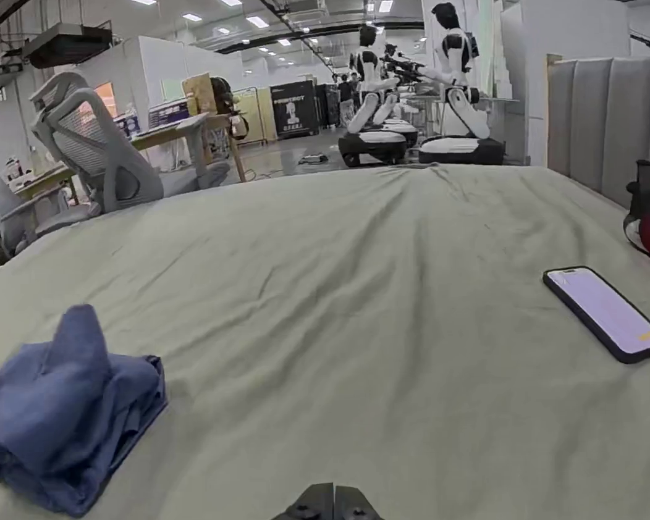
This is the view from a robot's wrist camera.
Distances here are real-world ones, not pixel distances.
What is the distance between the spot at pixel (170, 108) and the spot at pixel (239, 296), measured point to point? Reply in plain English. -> A string stretched from the spot at pixel (170, 108) to the spot at pixel (239, 296) would measure 82.6 in.
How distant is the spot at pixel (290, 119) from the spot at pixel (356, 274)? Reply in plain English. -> Measured point to point, the spot at pixel (356, 274) and the spot at pixel (290, 119) are 298.3 in apart.
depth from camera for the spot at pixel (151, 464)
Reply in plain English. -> As far as I can tell, the spot at pixel (151, 464) is 8.2 in from the camera.
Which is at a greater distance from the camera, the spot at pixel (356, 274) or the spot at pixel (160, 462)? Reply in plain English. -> Of the pair the spot at pixel (356, 274) and the spot at pixel (160, 462), the one farther out is the spot at pixel (356, 274).
